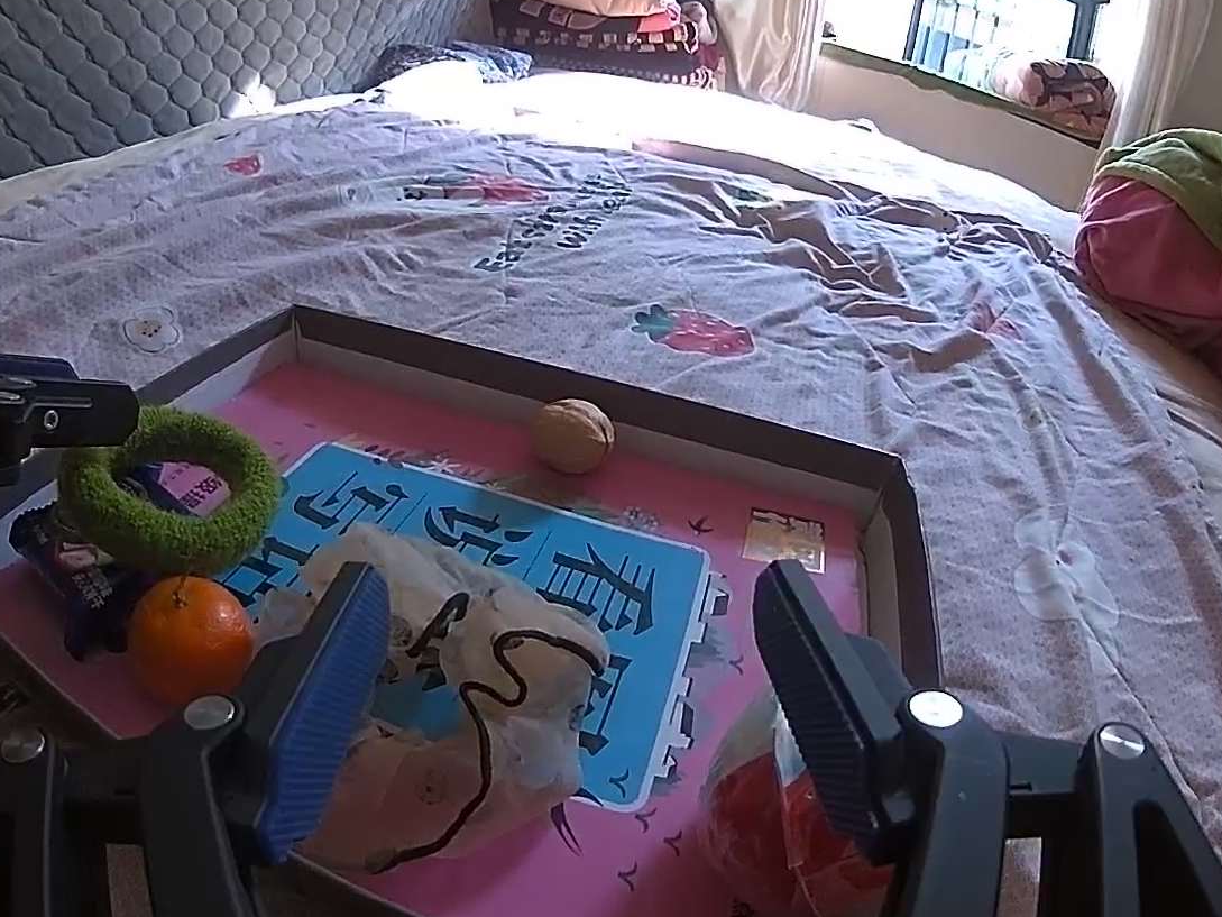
If the walnut rolls and bumps the dark snack packet at pixel (66, 579), does the dark snack packet at pixel (66, 579) get pushed right or left as the camera sees it?
[A] right [B] left
Answer: B
If this image loads line by line from the top down, which of the walnut or the dark snack packet at pixel (66, 579) appears on screen first?
[A] the dark snack packet [B] the walnut
Answer: B
If both were the same real size, which would look bigger in the photo: the dark snack packet at pixel (66, 579) or the walnut?
[A] the dark snack packet [B] the walnut
Answer: A
If the shallow pink-lined box tray at pixel (902, 528) is the target, which direction of camera turn would worsen the aim, right or left?
[A] left [B] right
Answer: A
Say the dark snack packet at pixel (66, 579) is blown leftward. Does it drift toward the edge or the middle of the image?
[A] the edge [B] the middle
Answer: A
If this picture were rotated 90 degrees counterclockwise, which of the walnut or the dark snack packet at pixel (66, 579) would be further left?
[A] the walnut [B] the dark snack packet
Answer: A
